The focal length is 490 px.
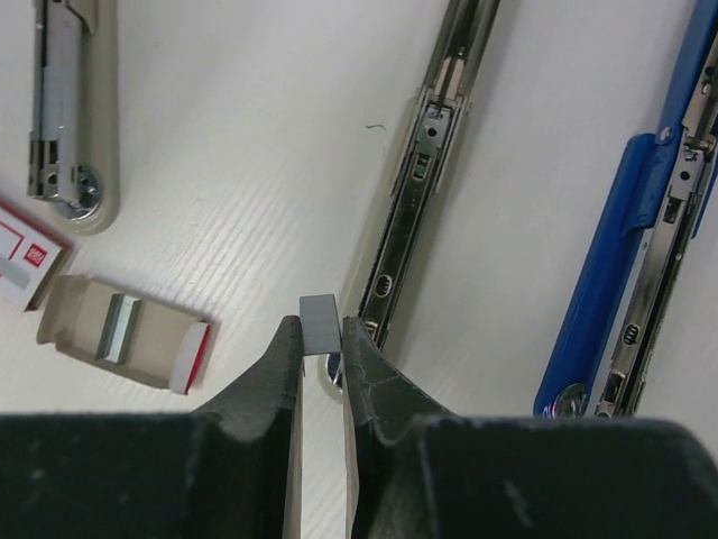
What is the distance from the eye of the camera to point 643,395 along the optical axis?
236 mm

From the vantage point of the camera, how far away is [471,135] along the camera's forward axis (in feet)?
0.794

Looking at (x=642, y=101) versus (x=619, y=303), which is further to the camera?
(x=642, y=101)

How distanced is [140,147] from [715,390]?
30.6 centimetres

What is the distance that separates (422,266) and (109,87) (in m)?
0.188

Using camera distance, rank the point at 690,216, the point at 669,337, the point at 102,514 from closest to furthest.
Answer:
the point at 102,514 → the point at 690,216 → the point at 669,337

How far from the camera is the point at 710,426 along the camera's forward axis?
9.23 inches

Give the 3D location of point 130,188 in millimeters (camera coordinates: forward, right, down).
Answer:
(248, -120, -43)

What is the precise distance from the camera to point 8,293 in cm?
23.8

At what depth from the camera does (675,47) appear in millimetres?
240

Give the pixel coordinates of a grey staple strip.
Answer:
[318, 317]

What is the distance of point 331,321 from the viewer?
15.7cm

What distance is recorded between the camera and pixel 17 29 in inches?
9.92

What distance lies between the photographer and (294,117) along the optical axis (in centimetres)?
24.5

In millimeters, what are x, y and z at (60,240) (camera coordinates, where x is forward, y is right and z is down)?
(247, -159, -15)

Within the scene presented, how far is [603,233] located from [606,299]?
31mm

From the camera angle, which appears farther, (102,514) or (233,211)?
(233,211)

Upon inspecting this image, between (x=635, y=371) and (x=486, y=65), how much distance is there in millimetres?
156
